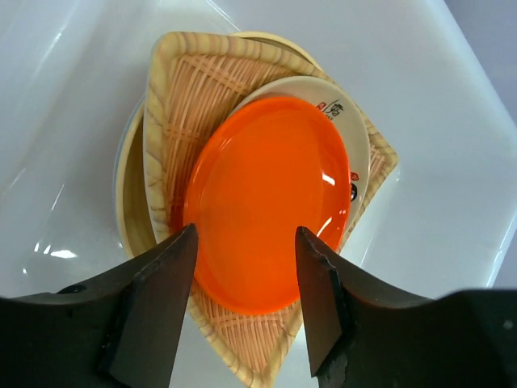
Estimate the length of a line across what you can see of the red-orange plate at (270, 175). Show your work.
True size ≈ 13.8 cm
Edges: (201, 285), (330, 120)
Size in pixels = √((330 - 201)² + (285 - 120)²) = 209 px
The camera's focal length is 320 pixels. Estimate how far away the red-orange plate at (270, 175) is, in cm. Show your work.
Distance = focal length · true size / size in pixels = 320 · 13.8 / 209 = 21.1 cm
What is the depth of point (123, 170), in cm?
15.7
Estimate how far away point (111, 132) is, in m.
0.219
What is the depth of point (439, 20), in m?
0.193
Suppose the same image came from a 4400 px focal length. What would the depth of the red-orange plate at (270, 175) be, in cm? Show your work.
Distance = focal length · true size / size in pixels = 4400 · 13.8 / 209 = 290.5 cm
